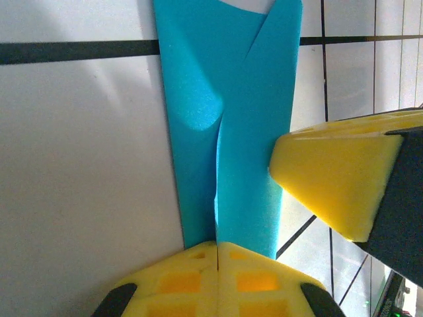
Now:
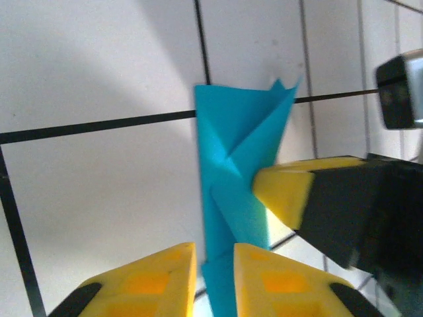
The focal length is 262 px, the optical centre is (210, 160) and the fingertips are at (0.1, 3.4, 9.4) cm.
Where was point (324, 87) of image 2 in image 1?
[337, 24]
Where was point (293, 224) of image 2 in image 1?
[357, 233]
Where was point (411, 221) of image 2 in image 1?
out of view
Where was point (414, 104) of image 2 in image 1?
out of view
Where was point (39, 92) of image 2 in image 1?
out of view
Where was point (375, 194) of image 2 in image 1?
out of view
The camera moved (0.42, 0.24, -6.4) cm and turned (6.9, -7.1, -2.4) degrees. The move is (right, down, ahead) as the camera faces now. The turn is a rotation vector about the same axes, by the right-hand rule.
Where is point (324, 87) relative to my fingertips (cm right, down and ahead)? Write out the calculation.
Match in image 1: (337, 24)
Lens distortion: small
Corrected for the turn = (337, 24) rotated by (-6.9, 7.1, 2.4) degrees = (377, 60)
Parallax in x = 377 - 324 = 53 px
Pixels from centre = 377 - 210 = 167 px
Depth = (focal length * move right - pixels from centre * move ahead) / parallax = (262 * 0.42 - 167 * (-6.4)) / 53 = (110.04 - (-1068.8)) / 53 = 1178.84 / 53 = 22.2 cm
Right of the camera = (x - centre x) * depth / focal length = (324 - 210) * 22.2 / 262 = 9.7 cm
Down from the camera = (y - centre y) * depth / focal length = (87 - 160) * 22.2 / 262 = -6.2 cm
From the fingertips = (right, down, depth) - fingertips = (9.7, -6.2, 22.2) - (0.1, 3.4, 9.4) = (9.6, -9.6, 12.8) cm
Would closing now pinch that exact spot? no
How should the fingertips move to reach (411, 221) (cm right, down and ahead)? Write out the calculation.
Match in image 1: out of view, so can't triangulate
Depth ~ 12.7 cm
Right of the camera ~ 9.9 cm
Down from the camera ~ 3.0 cm
From the fingertips = (right, down, depth) - fingertips = (9.9, 3.0, 12.7) - (0.1, 3.4, 9.4) = (9.8, -0.4, 3.3) cm
Would closing now pinch that exact spot? no
